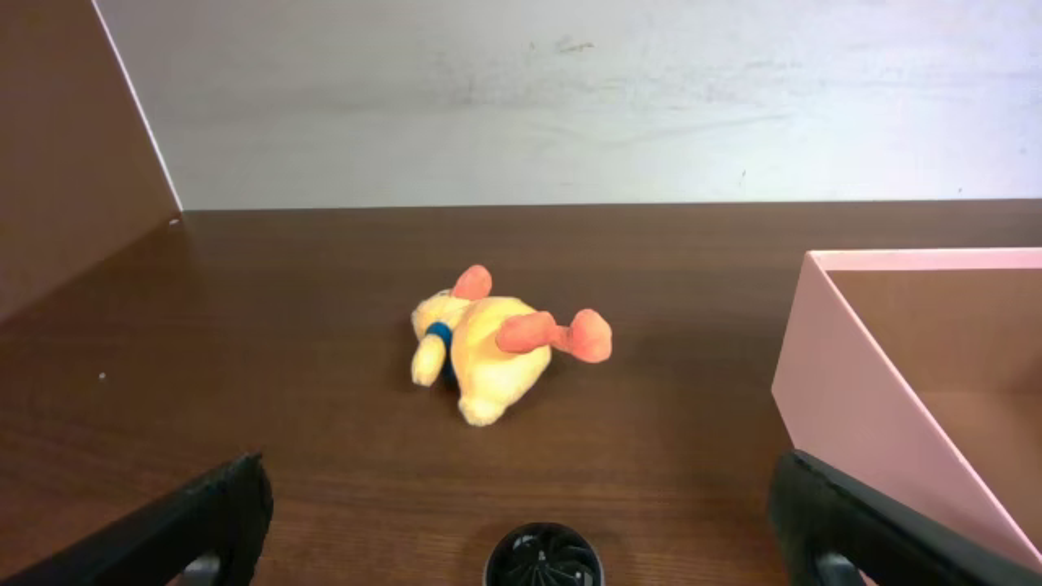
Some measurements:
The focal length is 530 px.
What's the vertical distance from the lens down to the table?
Roughly 24.6 centimeters.
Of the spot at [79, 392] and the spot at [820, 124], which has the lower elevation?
The spot at [79, 392].
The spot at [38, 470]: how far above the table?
Roughly 0.0 centimeters.
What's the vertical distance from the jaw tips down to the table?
Roughly 16.6 centimeters.
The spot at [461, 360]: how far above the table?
Roughly 4.0 centimeters.
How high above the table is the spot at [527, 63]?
Roughly 15.7 centimeters.
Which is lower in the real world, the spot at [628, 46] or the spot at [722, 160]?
The spot at [722, 160].
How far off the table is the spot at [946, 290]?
Roughly 7.7 centimeters.
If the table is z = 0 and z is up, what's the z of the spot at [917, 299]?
Roughly 7.2 centimeters.
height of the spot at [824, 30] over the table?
Roughly 17.3 centimeters.
